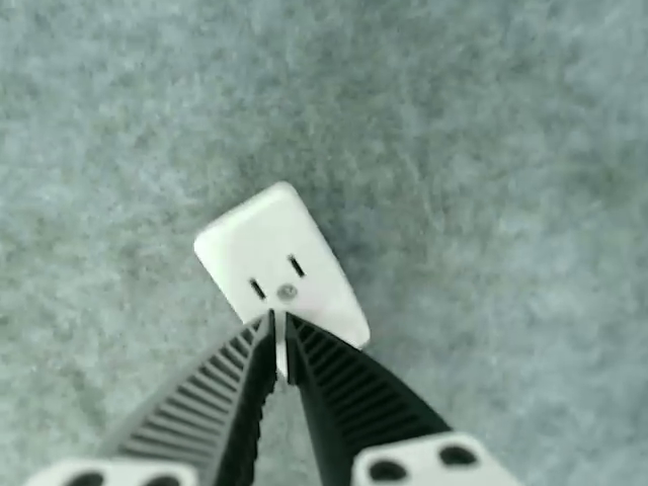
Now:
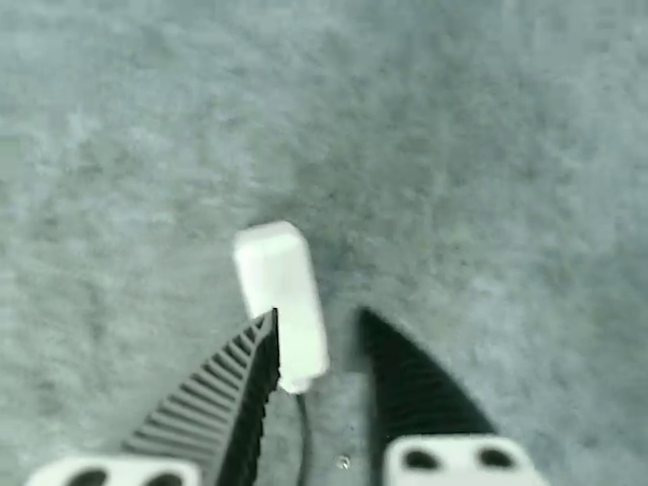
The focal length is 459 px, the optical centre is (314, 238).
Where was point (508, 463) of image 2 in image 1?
on the gripper
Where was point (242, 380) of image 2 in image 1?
on the gripper
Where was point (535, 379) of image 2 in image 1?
[620, 318]
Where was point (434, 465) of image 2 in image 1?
on the gripper
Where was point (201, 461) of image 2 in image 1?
on the gripper
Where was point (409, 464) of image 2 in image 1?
on the gripper
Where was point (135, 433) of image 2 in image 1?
on the gripper
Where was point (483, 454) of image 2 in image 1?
on the gripper
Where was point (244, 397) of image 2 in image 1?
on the gripper
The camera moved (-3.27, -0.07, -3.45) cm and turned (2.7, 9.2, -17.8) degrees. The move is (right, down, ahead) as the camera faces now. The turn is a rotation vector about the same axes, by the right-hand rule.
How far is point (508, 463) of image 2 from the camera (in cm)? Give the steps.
In image 1: it moves with the camera, so can't triangulate
Estimated depth ≈ 7.0 cm
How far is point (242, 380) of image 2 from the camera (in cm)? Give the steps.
In image 1: it moves with the camera, so can't triangulate
Estimated depth ≈ 9.3 cm
